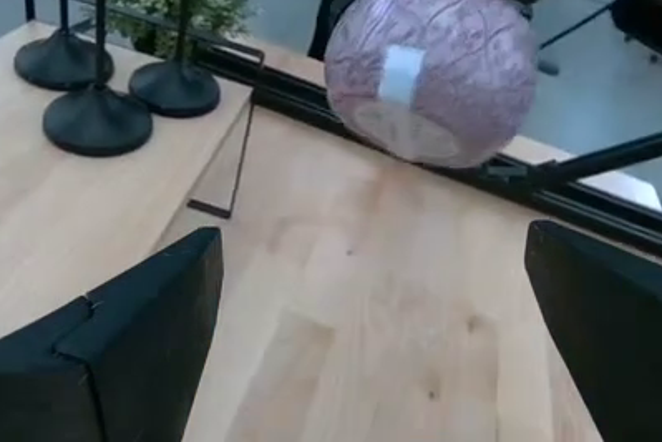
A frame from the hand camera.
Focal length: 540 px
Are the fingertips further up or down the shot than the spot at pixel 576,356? up
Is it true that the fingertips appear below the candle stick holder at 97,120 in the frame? yes
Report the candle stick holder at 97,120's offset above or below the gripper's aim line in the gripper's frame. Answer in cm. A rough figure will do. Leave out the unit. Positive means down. 4
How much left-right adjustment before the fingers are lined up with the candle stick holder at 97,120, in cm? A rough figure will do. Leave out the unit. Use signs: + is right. -15
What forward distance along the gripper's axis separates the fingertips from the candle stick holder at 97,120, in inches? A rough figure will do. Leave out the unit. 9
